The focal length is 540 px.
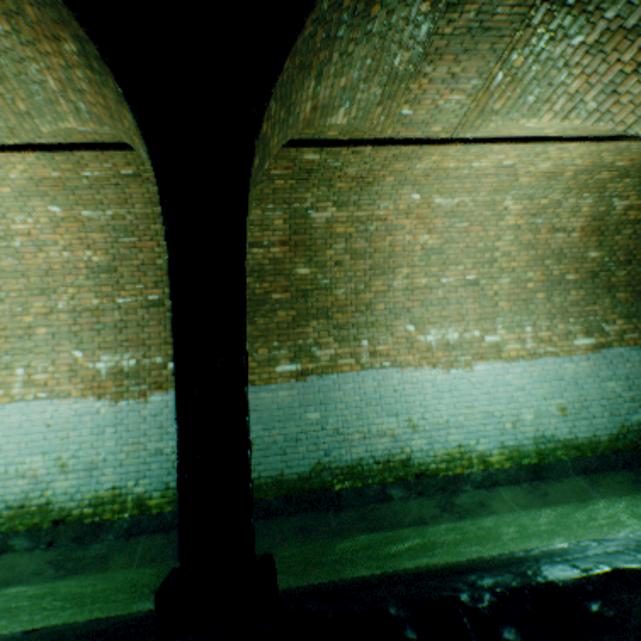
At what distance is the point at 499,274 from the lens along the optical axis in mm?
8932

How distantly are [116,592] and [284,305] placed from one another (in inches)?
165

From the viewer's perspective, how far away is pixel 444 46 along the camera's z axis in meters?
4.99

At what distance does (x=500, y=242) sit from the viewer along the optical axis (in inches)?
343

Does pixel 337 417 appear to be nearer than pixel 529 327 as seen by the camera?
Yes

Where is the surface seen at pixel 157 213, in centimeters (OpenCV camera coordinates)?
(-226, -152, 753)

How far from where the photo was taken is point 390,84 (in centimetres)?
540

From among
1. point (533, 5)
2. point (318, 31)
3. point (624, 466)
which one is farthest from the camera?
point (624, 466)

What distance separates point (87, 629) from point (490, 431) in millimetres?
6613

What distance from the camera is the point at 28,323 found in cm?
802

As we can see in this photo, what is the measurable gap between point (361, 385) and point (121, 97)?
586 cm

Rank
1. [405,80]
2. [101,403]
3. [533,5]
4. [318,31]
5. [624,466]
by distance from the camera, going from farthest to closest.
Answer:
[624,466] > [101,403] > [405,80] > [533,5] > [318,31]

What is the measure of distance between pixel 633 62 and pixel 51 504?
8.63 meters

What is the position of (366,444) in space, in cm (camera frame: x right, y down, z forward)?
(70, 181, 837)

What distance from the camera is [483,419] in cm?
866

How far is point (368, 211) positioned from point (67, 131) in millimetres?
4145

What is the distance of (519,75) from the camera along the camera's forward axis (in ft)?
17.7

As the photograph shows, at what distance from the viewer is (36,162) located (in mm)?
6187

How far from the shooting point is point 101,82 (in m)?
3.90

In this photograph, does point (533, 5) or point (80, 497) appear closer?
point (533, 5)

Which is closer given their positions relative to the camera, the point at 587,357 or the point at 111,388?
the point at 111,388

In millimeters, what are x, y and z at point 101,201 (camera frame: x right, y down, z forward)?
(-2923, -1618, 7257)

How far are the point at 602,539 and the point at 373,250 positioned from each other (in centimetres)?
533
